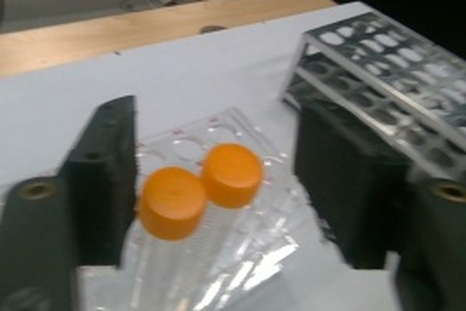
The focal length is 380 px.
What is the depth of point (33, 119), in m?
0.30
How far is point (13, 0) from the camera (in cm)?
176.5
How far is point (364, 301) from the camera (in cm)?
22.6
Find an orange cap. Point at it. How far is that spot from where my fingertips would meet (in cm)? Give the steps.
Where the fingertips would meet: at (212, 128), depth ≈ 11.2 cm
Orange cap: at (173, 202), depth ≈ 11.4 cm
Forward = object depth − fingertip depth = 11.4 − 11.2 = 0.2 cm
Right of the fingertips ≈ -1.2 cm
Down from the fingertips ≈ 2.2 cm
Total distance = √(forward² + right² + down²) = √(0.2² + (-1.2)² + 2.2²) = 2.5 cm
